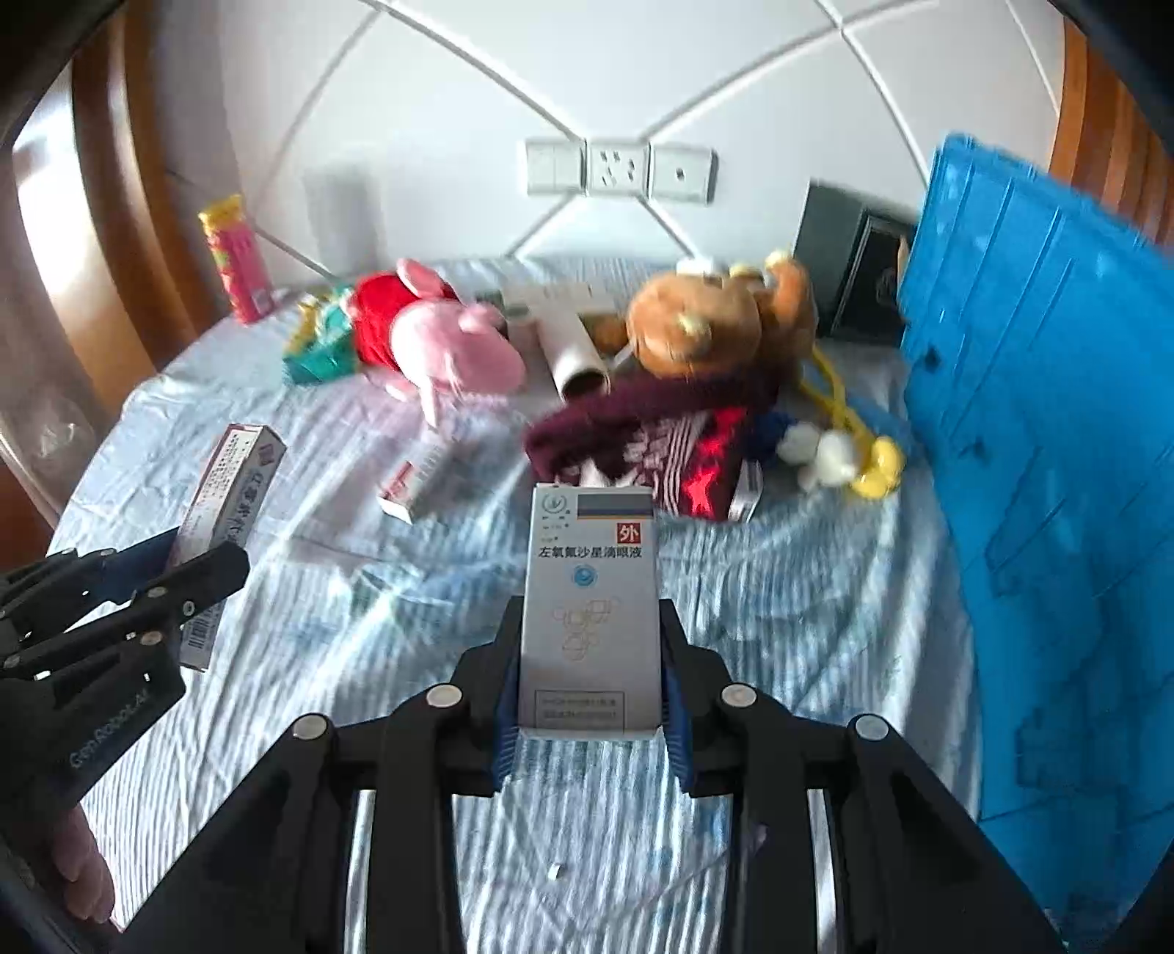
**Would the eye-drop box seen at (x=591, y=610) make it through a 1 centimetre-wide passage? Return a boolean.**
false

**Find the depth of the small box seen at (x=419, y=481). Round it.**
Close to 31 centimetres.

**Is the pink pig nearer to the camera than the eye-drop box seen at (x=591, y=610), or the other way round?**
It's the eye-drop box.

